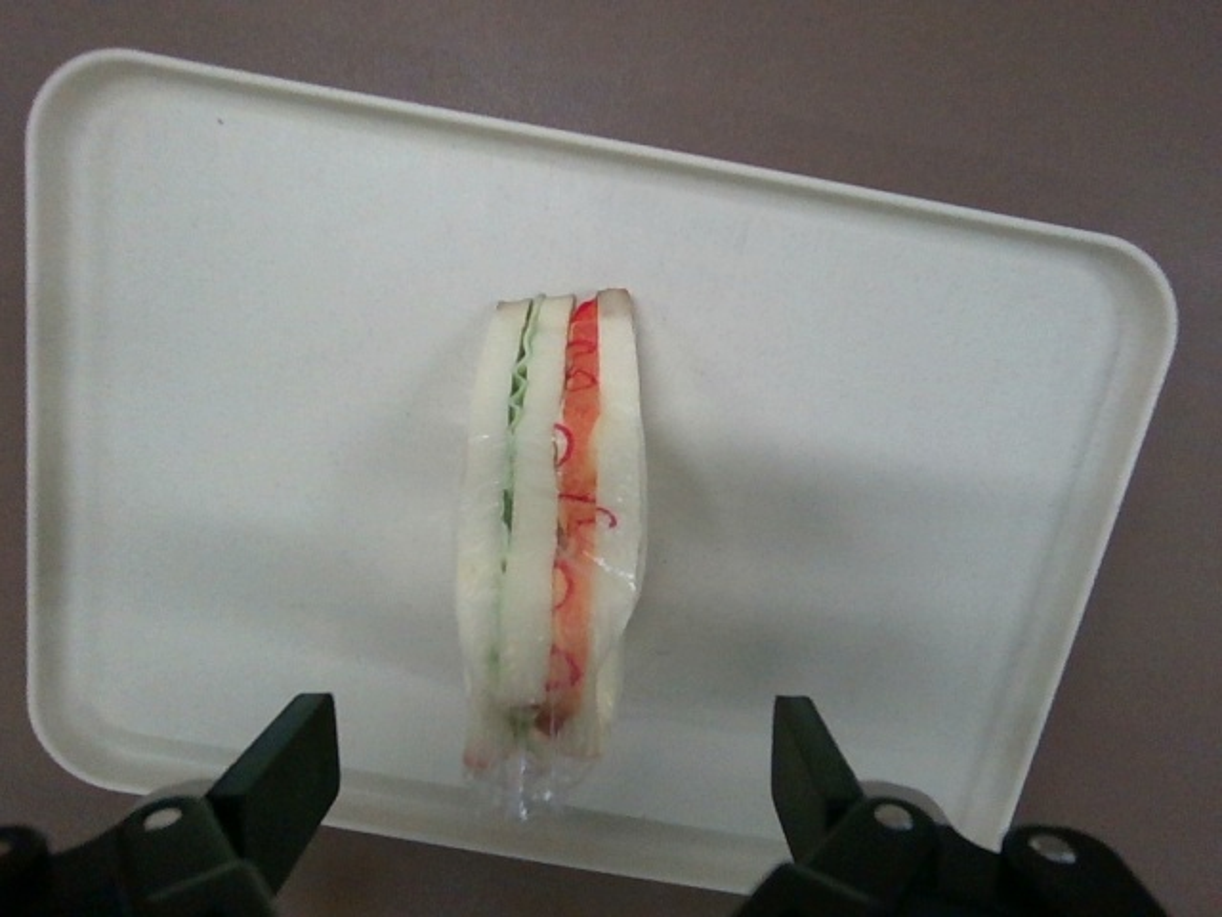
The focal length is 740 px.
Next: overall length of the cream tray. That's around 38.7 cm.
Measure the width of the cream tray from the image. Close to 27.3 cm.
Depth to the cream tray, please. Maybe 26.0 cm.
